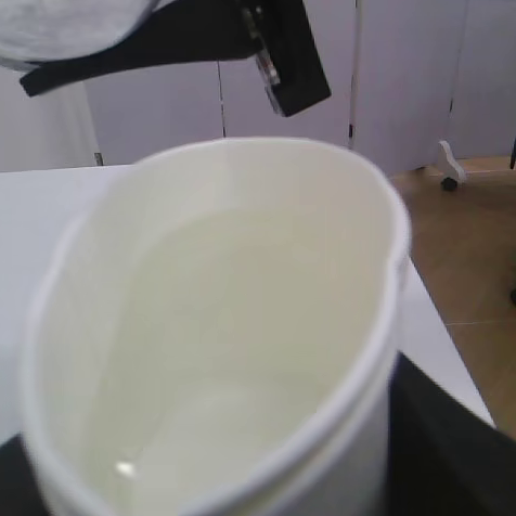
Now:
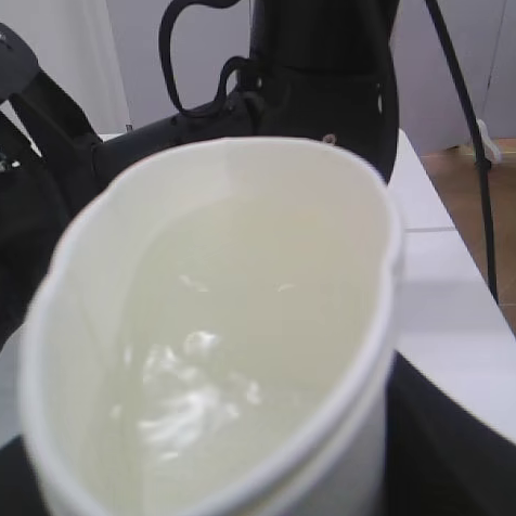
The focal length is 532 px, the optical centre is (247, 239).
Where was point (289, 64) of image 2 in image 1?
moved
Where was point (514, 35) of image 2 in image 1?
[472, 59]
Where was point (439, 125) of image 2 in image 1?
[405, 147]
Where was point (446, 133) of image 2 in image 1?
[411, 155]
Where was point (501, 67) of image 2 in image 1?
[461, 91]
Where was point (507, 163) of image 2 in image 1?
[472, 182]
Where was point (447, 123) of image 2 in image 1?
[412, 144]
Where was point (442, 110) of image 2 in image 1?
[407, 132]
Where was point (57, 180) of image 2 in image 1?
moved
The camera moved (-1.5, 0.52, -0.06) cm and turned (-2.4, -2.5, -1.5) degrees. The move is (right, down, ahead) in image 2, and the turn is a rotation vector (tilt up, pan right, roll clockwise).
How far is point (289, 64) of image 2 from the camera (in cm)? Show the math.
In image 1: it moved, so can't triangulate
Depth by eye ≈ 22.6 cm
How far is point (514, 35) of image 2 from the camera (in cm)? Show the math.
In image 1: (472, 59)
Lens distortion: small
With the camera's turn undone = (472, 59) rotated by (2.4, 2.5, 1.5) degrees = (509, 36)
Disparity in x = 509 − 514 = -5 px, too small to triangulate
Depth by eye ≈ 162.4 cm
